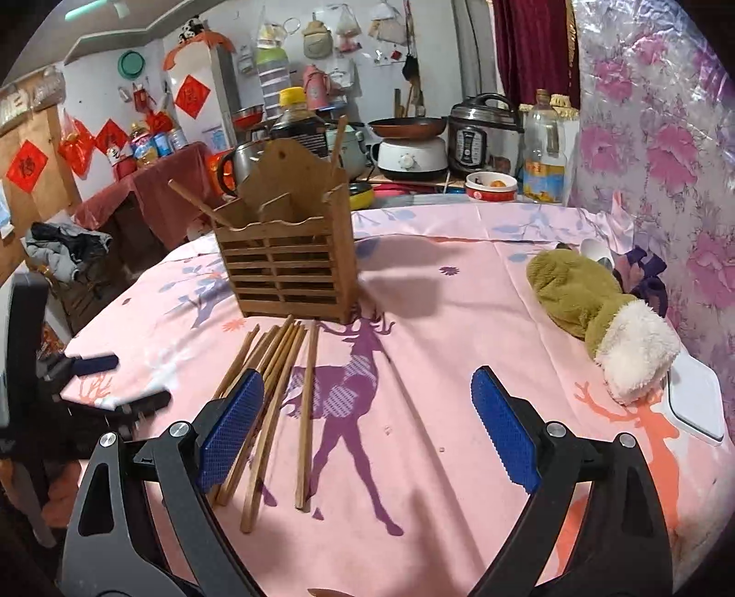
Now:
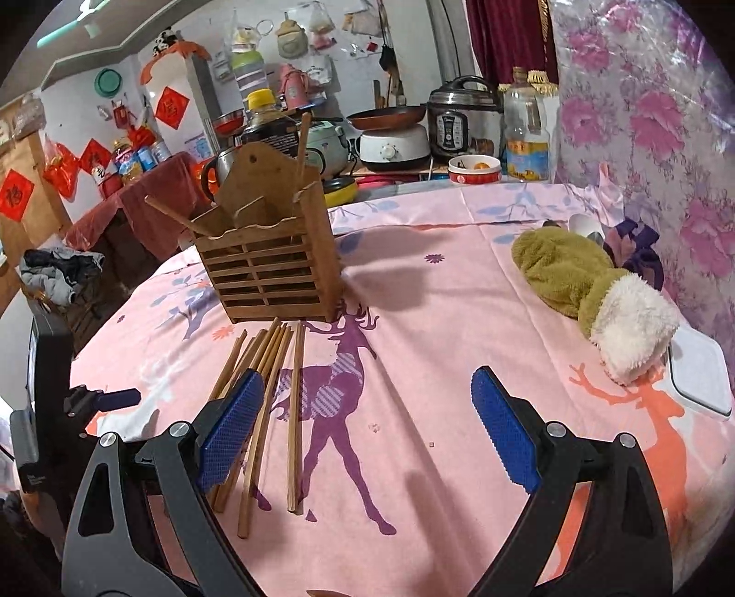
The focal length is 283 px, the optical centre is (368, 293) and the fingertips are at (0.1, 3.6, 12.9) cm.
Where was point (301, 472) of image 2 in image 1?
[310, 470]
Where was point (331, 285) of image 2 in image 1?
[350, 288]
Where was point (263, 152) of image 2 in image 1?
[293, 149]
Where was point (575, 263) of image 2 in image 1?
[586, 286]
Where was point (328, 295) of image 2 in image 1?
[346, 298]
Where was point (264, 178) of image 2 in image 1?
[292, 176]
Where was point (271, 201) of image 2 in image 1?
[295, 199]
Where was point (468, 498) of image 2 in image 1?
[475, 503]
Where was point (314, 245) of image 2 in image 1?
[338, 246]
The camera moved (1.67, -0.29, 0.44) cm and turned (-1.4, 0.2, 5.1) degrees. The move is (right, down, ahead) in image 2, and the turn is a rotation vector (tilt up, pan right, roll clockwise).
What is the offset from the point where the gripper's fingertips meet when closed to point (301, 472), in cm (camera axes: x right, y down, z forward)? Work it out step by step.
In image 1: (310, 470)
Lens distortion: too large to triangulate
Depth by eye: about 16.5 cm
Right of the camera: about -4.6 cm
Down from the camera: about 12.5 cm
Offset = (right, down, depth) - fingertips = (-4.6, 12.5, 16.5) - (0.1, 3.6, 12.9) = (-4.7, 8.9, 3.6) cm
Between the fingers? no
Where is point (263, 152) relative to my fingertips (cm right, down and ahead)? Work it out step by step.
In image 1: (293, 149)
Lens distortion: too large to triangulate
Depth by eye: about 26.4 cm
Right of the camera: about -11.3 cm
Down from the camera: about -15.2 cm
Offset = (right, down, depth) - fingertips = (-11.3, -15.2, 26.4) - (0.1, 3.6, 12.9) = (-11.4, -18.8, 13.5) cm
Between the fingers? no
